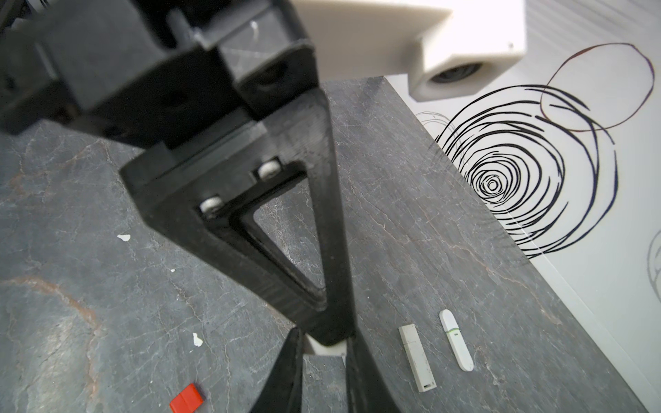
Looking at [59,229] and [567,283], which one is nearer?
[59,229]

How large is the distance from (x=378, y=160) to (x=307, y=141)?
14.91 inches

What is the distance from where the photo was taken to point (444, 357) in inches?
10.23

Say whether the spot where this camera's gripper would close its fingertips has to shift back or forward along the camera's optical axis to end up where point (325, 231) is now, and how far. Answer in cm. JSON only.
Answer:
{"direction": "back", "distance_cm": 1.8}

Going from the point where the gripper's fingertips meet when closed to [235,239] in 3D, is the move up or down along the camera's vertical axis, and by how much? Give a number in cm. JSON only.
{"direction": "up", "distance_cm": 4.0}

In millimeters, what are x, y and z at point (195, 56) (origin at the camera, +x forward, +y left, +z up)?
(49, 27, 29)

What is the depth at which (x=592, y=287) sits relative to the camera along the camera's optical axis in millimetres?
378

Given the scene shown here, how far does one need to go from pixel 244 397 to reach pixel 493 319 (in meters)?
0.318

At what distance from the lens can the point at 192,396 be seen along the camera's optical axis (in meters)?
0.172

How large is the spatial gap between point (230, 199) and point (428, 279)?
310 millimetres

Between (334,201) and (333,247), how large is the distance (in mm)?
15

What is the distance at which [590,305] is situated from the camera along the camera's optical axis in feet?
1.250

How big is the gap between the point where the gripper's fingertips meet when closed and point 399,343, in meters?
0.198

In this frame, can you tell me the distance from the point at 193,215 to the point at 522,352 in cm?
41.2

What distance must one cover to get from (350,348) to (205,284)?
0.623 feet

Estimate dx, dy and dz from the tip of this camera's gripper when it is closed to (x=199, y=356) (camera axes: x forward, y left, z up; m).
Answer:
(0.097, 0.103, -0.066)

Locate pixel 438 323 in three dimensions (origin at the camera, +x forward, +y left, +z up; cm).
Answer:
(28.0, -13.9, -13.4)

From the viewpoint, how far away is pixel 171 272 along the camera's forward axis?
0.718 feet

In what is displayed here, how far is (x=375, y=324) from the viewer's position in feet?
0.837

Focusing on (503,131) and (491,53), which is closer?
(491,53)

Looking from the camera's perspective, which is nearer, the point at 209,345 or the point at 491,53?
the point at 491,53

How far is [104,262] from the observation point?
206 mm

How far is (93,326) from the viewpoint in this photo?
18.1 centimetres

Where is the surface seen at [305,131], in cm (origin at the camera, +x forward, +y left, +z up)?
(6.7, 0.5, 2.0)

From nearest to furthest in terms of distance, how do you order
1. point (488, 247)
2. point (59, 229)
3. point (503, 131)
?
point (59, 229)
point (488, 247)
point (503, 131)

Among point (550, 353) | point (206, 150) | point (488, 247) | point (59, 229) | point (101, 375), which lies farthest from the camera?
point (488, 247)

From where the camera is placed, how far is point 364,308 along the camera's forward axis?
26.1 cm
